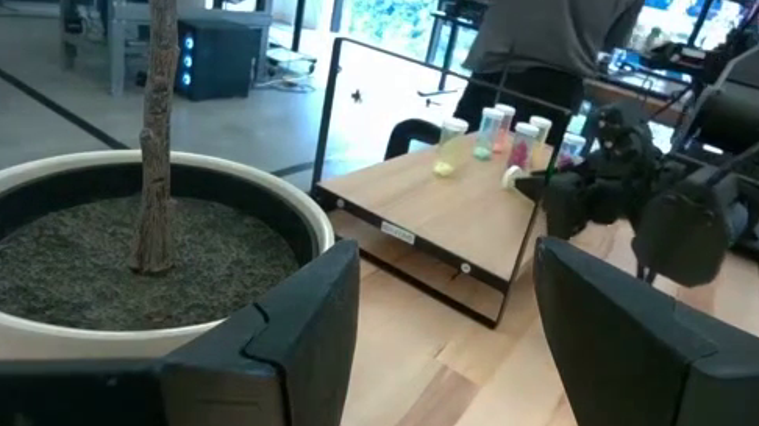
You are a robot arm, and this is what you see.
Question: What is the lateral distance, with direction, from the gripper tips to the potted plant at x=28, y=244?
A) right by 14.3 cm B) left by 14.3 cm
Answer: B

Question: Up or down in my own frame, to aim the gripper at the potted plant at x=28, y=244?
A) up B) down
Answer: B

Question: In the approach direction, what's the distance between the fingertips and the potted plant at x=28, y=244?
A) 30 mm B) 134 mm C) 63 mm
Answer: C

